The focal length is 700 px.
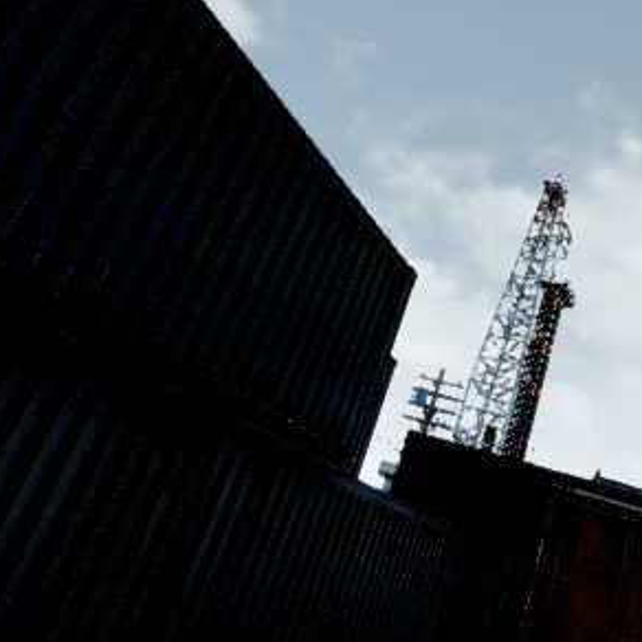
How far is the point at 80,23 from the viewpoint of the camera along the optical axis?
5077 mm

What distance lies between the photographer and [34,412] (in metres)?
5.58

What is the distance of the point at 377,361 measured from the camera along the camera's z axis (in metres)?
9.85

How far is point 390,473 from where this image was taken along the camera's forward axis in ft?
175

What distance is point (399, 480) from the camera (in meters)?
25.4

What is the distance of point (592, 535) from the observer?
7.45 m

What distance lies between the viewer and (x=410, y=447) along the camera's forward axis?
25699 mm

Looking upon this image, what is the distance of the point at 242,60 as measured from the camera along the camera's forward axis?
21.3ft
